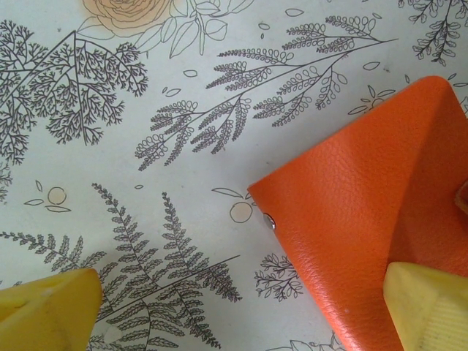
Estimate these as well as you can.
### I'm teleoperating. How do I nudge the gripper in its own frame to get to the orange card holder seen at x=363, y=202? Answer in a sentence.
It needs 1.5 in to the right, 0.9 in up and 0.4 in forward.

